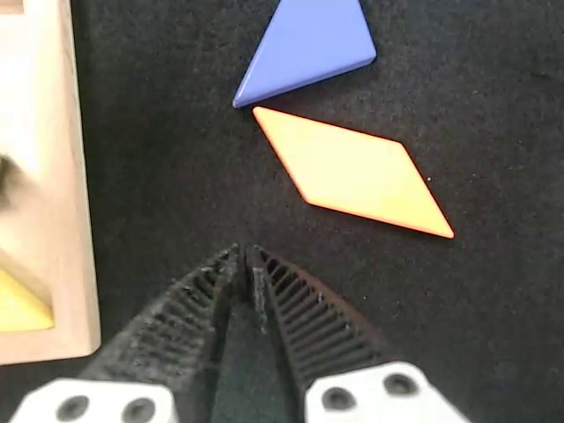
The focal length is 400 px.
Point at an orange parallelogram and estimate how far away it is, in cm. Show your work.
Pixel: (345, 171)
Opposite edges: (343, 212), (363, 134)
Span in the image = sqrt((363 - 343)**2 + (212 - 134)**2) = 81 px
Actual span ~ 2.6 cm
Distance = focal length * actual span / span in the image = 400 * 2.6 / 81 = 12.8 cm
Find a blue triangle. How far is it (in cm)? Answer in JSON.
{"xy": [315, 40], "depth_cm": 12.9}
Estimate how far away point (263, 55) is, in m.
0.13
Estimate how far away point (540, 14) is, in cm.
14.1
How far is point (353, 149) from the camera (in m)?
0.13
